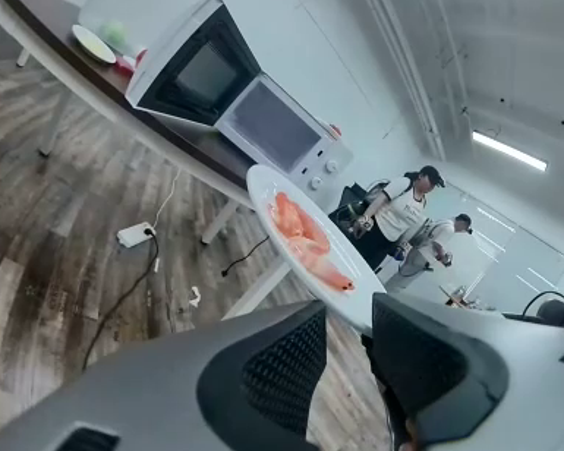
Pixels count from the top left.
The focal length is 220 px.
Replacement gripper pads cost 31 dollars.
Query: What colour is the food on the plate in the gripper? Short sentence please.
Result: The food is orange-pink.
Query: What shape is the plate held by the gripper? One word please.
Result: Round
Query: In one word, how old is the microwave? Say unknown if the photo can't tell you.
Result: Unknown
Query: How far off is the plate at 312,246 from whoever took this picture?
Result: It's roughly 15.4 centimeters from the lens.
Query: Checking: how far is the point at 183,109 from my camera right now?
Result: 47.0 centimeters, roughly.
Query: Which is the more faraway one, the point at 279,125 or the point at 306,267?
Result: Looks like the point at 279,125.
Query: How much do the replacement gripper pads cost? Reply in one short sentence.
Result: The replacement gripper pads cost 31 dollars.
